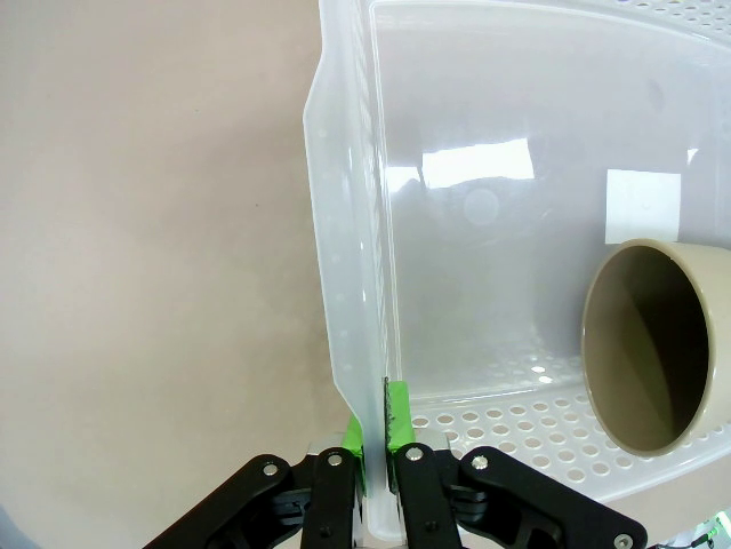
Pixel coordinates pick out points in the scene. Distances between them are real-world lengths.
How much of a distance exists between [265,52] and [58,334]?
199 millimetres

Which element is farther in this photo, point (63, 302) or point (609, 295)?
point (63, 302)

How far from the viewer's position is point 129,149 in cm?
17.0

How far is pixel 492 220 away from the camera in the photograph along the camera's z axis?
17.3 cm

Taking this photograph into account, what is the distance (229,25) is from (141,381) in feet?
0.623

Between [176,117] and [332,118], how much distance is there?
115 millimetres

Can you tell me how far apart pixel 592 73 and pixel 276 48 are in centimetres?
14.1

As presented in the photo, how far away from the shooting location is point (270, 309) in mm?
190

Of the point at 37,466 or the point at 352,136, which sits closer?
the point at 352,136

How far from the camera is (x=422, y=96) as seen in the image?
158mm

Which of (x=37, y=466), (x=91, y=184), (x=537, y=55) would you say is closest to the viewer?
(x=537, y=55)

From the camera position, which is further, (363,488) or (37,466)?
(37,466)

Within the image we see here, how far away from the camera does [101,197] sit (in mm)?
177

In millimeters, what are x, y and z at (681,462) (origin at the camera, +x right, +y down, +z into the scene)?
(145, 84, 137)

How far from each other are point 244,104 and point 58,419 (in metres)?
0.244

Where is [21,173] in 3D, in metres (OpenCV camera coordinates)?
(-0.198, -0.062, 0.173)

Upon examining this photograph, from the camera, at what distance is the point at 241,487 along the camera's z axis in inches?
3.38

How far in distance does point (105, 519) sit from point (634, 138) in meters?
0.443

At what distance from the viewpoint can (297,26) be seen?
0.501ft

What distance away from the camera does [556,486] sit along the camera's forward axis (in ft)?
0.269

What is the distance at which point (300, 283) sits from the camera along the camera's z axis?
0.186 meters

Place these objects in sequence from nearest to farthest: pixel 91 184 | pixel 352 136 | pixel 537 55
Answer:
pixel 352 136, pixel 537 55, pixel 91 184

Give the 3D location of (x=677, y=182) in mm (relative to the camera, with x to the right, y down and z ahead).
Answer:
(159, -50, 164)
